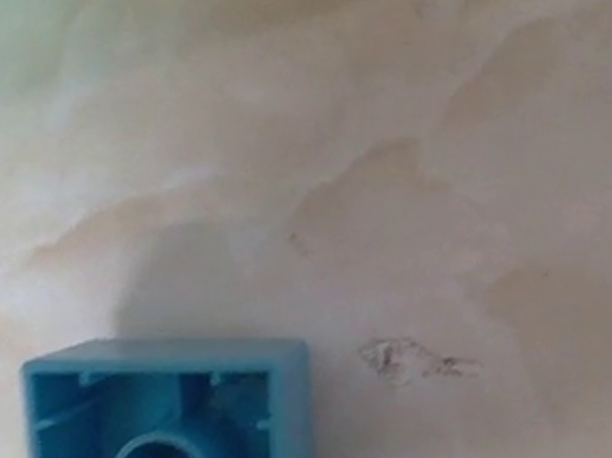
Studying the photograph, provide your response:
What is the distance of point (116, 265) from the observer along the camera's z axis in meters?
0.125

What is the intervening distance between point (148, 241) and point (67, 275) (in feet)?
0.044

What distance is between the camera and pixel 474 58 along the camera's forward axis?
0.379ft

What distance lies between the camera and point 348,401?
0.390 feet

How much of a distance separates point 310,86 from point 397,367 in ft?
0.134

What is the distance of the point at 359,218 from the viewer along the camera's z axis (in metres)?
0.118

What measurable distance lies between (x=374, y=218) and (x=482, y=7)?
3.2cm

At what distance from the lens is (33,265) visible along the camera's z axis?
0.127m

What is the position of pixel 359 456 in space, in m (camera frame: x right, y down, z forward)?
(0.008, 0.033, 0.119)

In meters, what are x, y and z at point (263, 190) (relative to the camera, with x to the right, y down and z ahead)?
(-0.006, -0.005, 0.121)

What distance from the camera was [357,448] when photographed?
119 millimetres

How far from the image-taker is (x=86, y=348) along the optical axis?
0.116 metres

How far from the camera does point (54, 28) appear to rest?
0.126 meters

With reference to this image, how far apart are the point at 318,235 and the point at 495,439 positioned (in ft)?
0.126

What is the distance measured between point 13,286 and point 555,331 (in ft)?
0.259

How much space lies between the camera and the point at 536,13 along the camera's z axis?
114 mm

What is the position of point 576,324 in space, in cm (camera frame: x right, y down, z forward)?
(3.8, 1.3, 11.3)

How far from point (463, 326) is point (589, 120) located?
3.3 centimetres
